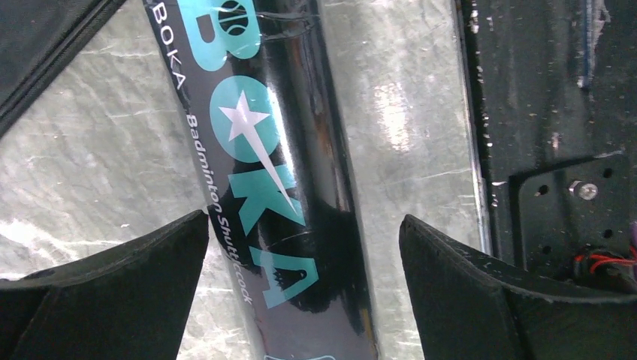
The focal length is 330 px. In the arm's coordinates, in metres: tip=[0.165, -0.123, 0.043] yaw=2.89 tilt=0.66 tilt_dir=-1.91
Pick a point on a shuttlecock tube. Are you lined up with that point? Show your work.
Shuttlecock tube: at (285, 187)
Going straight down, the gripper lands at: (304, 219)
Error right in the picture ≈ -0.007 m
Error up in the picture ≈ 0.024 m
Picture right, in the arm's axes = (cos(yaw), sin(yaw)) = (cos(2.89), sin(2.89)) = (-0.969, 0.249)
Picture up, in the arm's axes = (-sin(yaw), cos(yaw)) = (-0.249, -0.969)
Move = error right × picture right + error up × picture up = -0.007 × (-0.969, 0.249) + 0.024 × (-0.249, -0.969) = (0.001, -0.025) m
Goal = tip + move = (0.165, -0.123) + (0.001, -0.025) = (0.166, -0.148) m
Length of the move = √(0.001² + (-0.025)²) = 0.025 m
Lined up (within 0.02 m)? 0.025 ≥ 0.02, so no
